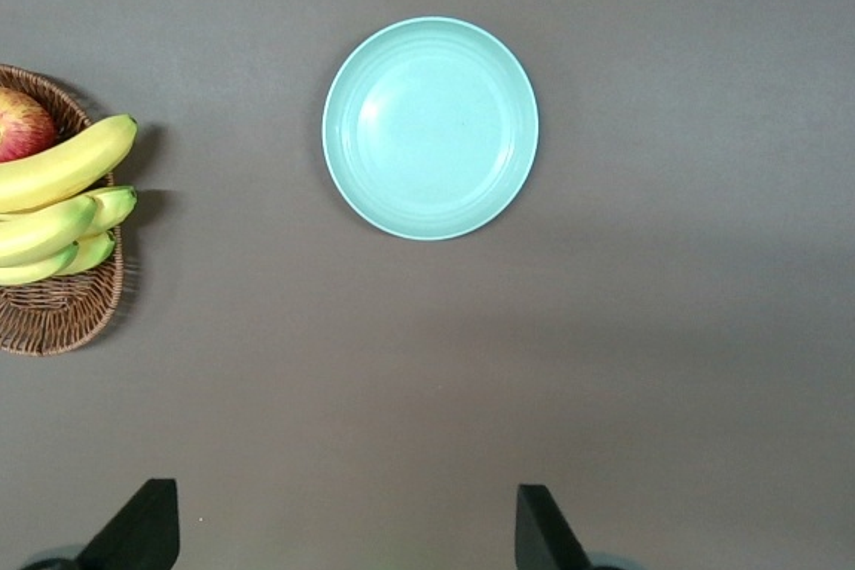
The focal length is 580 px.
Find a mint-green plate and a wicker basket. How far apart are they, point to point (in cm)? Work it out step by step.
Mint-green plate: at (430, 116), depth: about 54.6 cm
Wicker basket: at (46, 317), depth: about 59.7 cm
Gap in the image plane: about 44.0 cm
Depth gap = 59.7 - 54.6 = 5.1 cm
Distance = sqrt(gap in the image plane^2 + depth gap^2) = sqrt(44.0^2 + 5.1^2) = 44.3 cm
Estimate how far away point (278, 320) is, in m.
0.608
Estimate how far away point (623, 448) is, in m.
0.639
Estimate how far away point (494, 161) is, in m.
0.552
